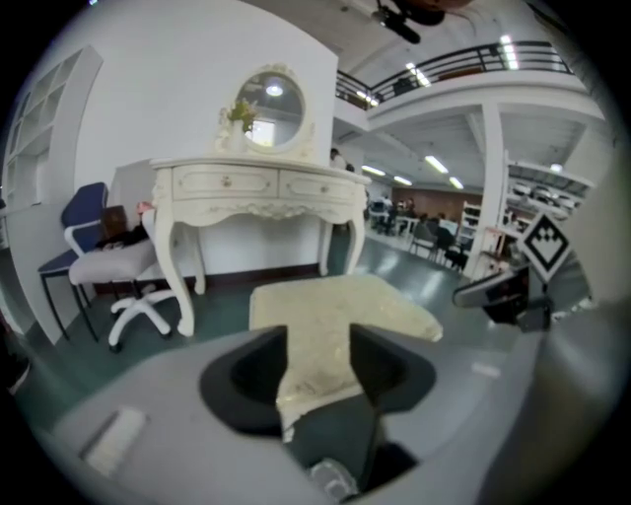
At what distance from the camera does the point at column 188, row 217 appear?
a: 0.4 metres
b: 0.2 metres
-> a
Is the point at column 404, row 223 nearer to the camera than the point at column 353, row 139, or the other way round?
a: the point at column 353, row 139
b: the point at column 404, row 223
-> a
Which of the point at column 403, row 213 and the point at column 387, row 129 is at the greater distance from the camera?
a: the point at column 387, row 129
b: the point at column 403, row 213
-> b
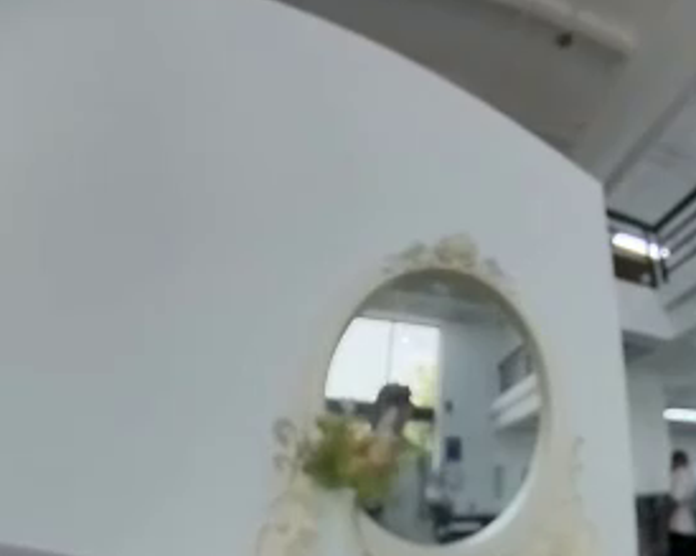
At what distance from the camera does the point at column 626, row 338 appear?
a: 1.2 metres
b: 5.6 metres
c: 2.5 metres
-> c
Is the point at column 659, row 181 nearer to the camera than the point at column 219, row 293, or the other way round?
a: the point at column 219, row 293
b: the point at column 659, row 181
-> a
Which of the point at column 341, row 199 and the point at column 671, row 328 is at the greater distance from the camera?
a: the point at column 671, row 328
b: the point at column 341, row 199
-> a
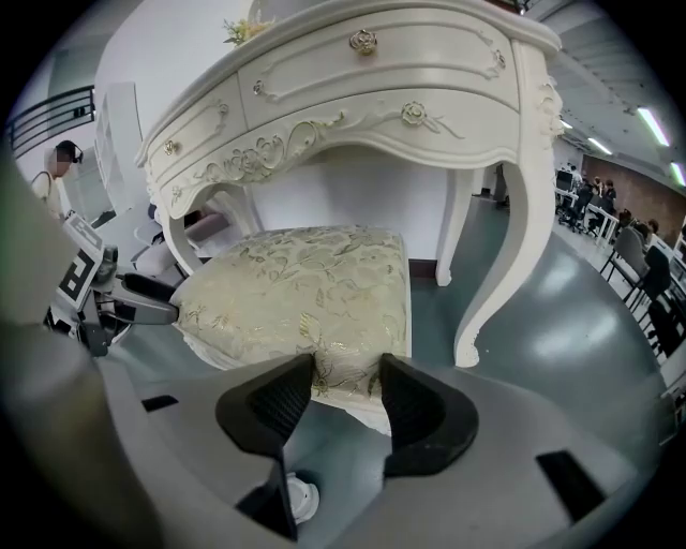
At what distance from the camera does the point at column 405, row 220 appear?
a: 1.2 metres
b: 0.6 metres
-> b
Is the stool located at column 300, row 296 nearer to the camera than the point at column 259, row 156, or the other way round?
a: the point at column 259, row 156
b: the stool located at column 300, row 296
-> b
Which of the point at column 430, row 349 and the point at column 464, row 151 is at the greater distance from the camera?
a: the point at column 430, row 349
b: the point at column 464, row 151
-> a
